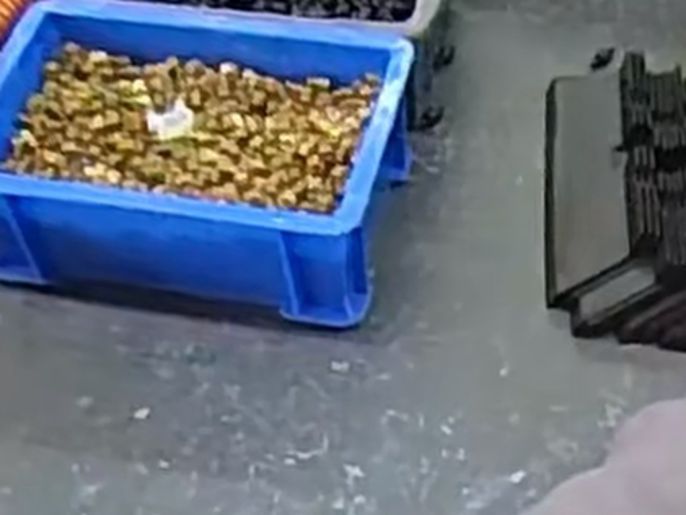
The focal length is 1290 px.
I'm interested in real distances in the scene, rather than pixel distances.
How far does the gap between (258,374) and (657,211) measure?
0.150 meters

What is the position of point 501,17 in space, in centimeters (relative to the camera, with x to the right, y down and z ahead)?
(7.0, -10.6, 56.7)

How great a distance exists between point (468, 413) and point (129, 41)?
0.198 meters

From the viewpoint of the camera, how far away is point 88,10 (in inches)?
20.05

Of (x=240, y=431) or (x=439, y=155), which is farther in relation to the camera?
(x=439, y=155)

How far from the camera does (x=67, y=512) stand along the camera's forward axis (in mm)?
414

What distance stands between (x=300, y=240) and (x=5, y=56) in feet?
0.484

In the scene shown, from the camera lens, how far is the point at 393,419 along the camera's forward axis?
42.7 centimetres

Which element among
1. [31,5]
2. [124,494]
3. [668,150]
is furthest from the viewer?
[31,5]

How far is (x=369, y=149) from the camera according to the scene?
0.437 m

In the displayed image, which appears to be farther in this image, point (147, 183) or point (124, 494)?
point (147, 183)

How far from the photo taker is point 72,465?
0.426m

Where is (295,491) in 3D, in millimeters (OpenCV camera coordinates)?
(-15, 75, 412)

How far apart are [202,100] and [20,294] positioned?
0.323ft

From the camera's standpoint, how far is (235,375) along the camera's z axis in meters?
0.447

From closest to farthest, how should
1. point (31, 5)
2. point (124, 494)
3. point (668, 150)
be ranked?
point (124, 494) → point (668, 150) → point (31, 5)

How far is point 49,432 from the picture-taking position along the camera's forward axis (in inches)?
17.18

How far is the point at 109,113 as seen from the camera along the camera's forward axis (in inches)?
19.46

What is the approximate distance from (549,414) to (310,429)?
0.264ft

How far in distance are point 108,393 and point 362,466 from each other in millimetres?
93

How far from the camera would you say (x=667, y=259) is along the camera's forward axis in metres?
0.429

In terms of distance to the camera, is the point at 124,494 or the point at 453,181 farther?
the point at 453,181

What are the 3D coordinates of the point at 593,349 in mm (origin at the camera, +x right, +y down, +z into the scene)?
(88, 32, 443)
